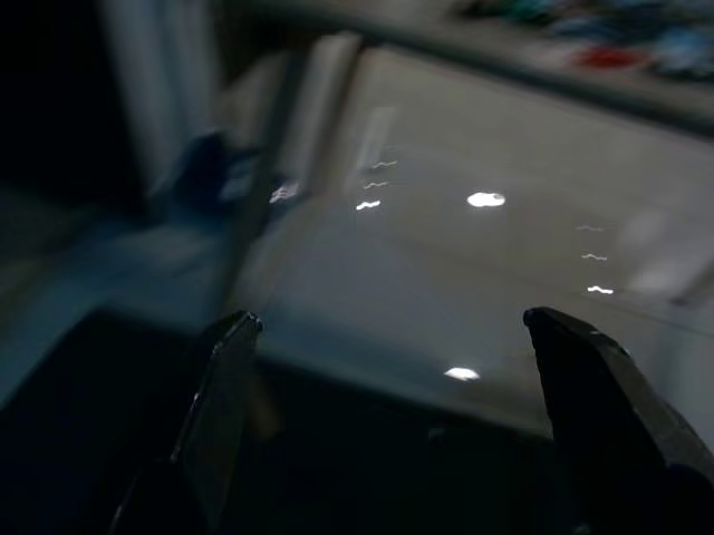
Operator: Tell me the distance between the point at (216, 348) and the point at (234, 445). Report lengths in cm. Leave out the unit.
Robot: 2.0
Operator: What's the distance to the point at (191, 386) from the camera position in cm? Leave out the unit.
Robot: 7.6
Operator: the depth at the point at (234, 445) in cm? Leave out the unit.
Robot: 8.7
Operator: The point at (437, 434) is how far from the camera in cm? Leave out the unit.
Robot: 87.6
Operator: What's the depth to the point at (202, 363) in cm? Leave out the unit.
Robot: 8.0
